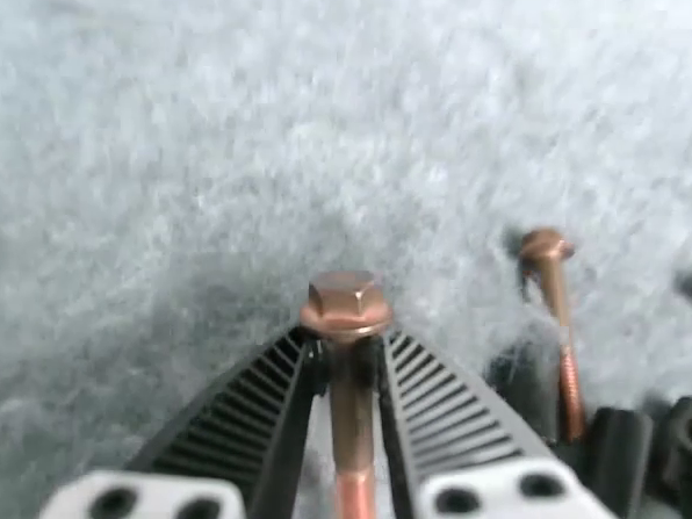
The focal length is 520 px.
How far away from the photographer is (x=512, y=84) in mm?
255

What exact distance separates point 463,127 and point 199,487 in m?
0.200

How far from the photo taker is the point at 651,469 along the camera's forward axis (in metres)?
0.169

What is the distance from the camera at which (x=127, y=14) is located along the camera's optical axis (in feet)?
0.772

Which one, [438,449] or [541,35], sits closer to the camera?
[438,449]

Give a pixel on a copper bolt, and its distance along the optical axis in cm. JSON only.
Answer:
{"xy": [352, 419], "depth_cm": 11.9}

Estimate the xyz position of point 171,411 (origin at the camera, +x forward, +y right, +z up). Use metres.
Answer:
(0.160, -0.052, -0.046)

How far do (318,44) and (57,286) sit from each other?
0.509 ft

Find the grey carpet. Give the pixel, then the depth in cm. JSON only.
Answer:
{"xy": [217, 113], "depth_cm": 21.7}

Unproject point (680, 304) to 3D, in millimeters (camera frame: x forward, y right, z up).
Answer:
(209, 135, -18)

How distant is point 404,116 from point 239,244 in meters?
0.098

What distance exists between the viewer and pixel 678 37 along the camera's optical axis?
29.8 cm

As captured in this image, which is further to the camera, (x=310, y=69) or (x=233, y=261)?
(x=310, y=69)

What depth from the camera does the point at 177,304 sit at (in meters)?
0.176

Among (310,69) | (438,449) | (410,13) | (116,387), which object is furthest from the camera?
(410,13)

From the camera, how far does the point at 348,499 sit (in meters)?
0.123

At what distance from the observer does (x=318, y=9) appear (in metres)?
0.257

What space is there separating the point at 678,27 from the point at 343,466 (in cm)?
32.5

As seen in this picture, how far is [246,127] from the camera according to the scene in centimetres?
21.6
